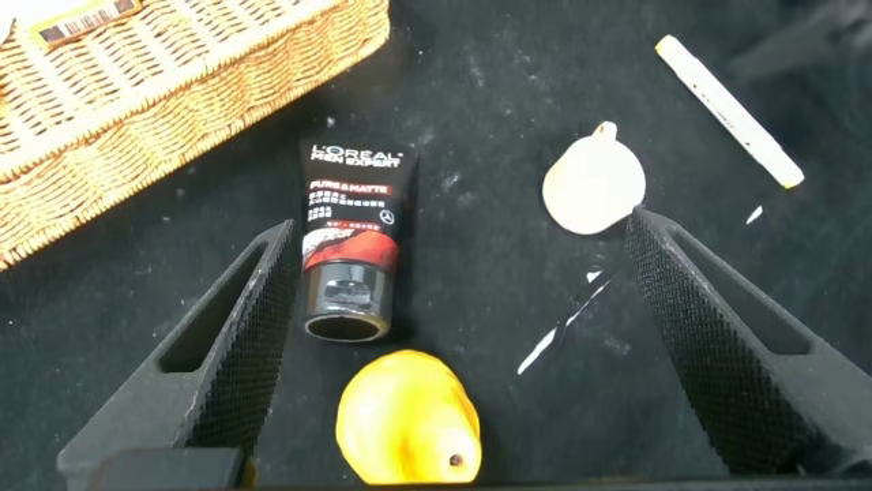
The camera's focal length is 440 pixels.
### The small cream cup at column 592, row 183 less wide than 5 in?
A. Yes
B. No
A

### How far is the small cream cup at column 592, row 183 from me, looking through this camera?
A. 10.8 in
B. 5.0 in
A

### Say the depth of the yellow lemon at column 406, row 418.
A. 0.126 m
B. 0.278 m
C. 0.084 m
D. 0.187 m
D

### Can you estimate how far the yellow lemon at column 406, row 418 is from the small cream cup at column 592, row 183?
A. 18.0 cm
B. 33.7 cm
A

